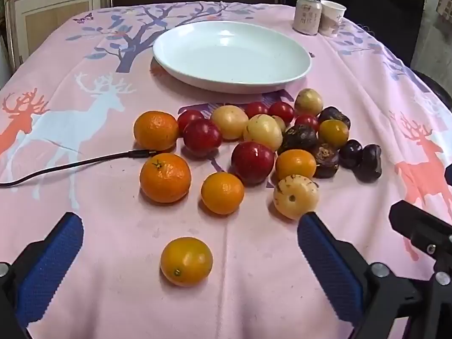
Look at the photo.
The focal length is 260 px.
1. Is it false that the paper cup is closer to the camera than the small orange citrus fruit @ (166, 174)?
yes
2. A tray lid slides in from the camera's right side. Which is hidden first: the small orange citrus fruit @ (166, 174) or the paper cup?
the paper cup
3. Sorting by position in the frame with the highest in the image listed first, which of the paper cup or the small orange citrus fruit @ (166, 174) comes first?
the paper cup
4. If the image is read out row by row starting from the top, is the small orange citrus fruit @ (166, 174) reached before the paper cup?
no
5. Reading this image like a line of Arabic text, which would you reach first, the small orange citrus fruit @ (166, 174) or the paper cup?
the paper cup
